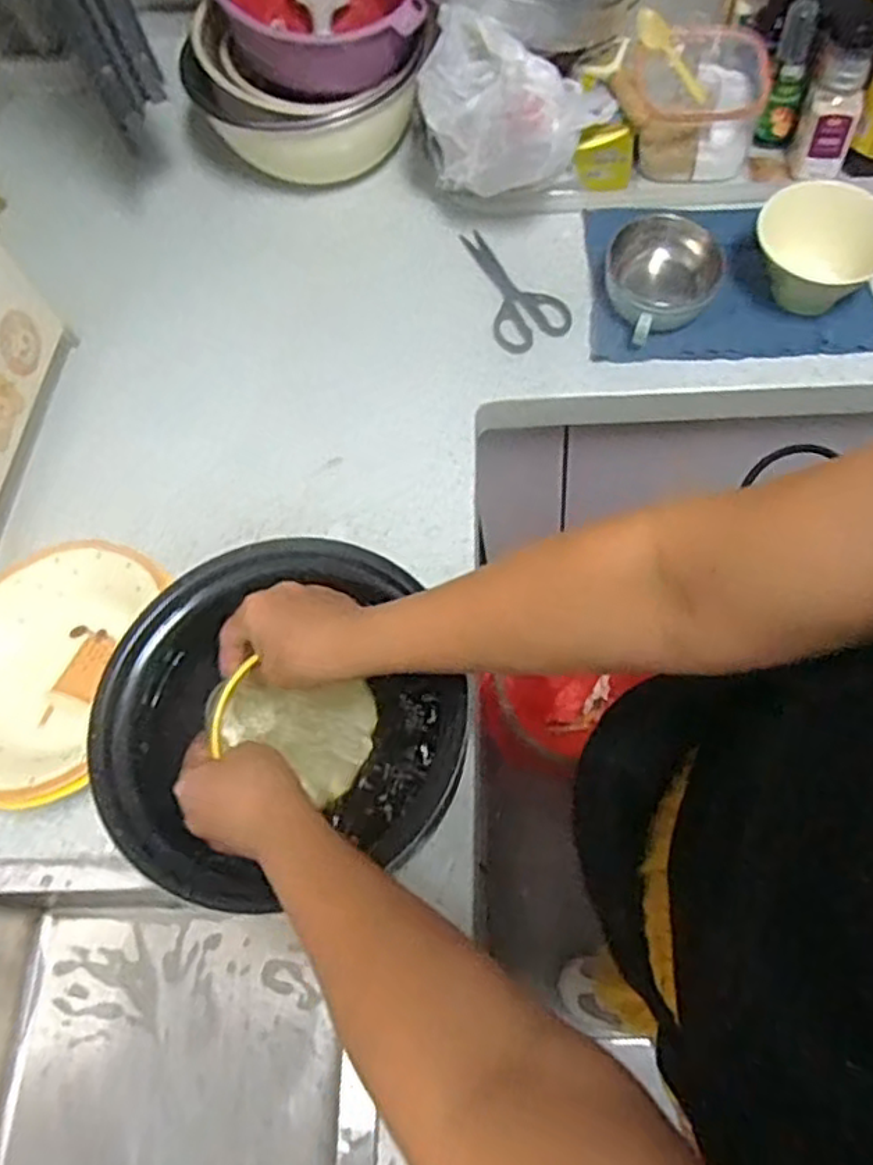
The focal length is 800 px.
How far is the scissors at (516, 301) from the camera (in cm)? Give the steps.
Edges: (477, 230), (519, 354)
Physical span parallel to the image plane ≈ 13.7 cm
Span in pixels = √((519 - 477)² + (354 - 230)²) = 131 px
Distance = focal length × physical span / span in pixels = 800 × 13.7 / 131 = 83.7 cm
